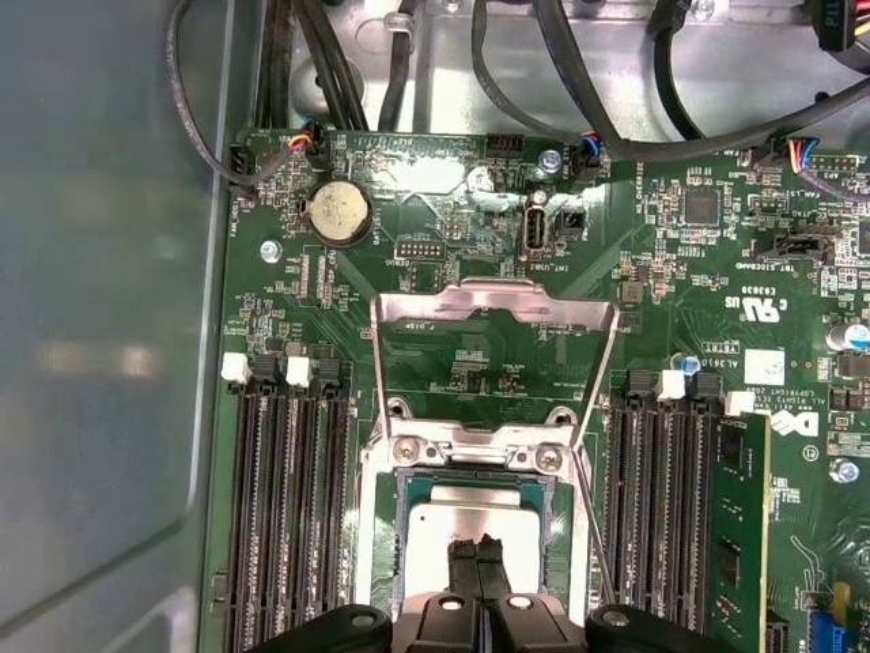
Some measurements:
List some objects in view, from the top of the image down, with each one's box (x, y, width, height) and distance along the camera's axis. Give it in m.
black cable: [164, 0, 130, 188], 0.150 m
black cable: [300, 0, 68, 131], 0.200 m
black cable: [378, 0, 39, 132], 0.203 m
black cable: [533, 0, 337, 162], 0.132 m
black cable: [295, 0, 57, 131], 0.199 m
black cable: [271, 0, 21, 129], 0.205 m
black cable: [254, 0, 25, 128], 0.202 m
black cable: [652, 29, 52, 111], 0.187 m
green motherboard: [200, 132, 670, 521], 0.167 m
black cable: [798, 169, 72, 34], 0.166 m
silver capacitor: [826, 324, 44, 27], 0.171 m
black RAM slot: [224, 384, 38, 269], 0.180 m
black RAM slot: [262, 395, 37, 244], 0.179 m
black RAM slot: [321, 400, 27, 211], 0.180 m
black RAM slot: [290, 400, 28, 227], 0.180 m
black RAM slot: [686, 401, 30, 232], 0.171 m
black RAM slot: [604, 408, 25, 182], 0.177 m
black RAM slot: [632, 411, 26, 200], 0.174 m
black RAM slot: [663, 412, 23, 211], 0.174 m

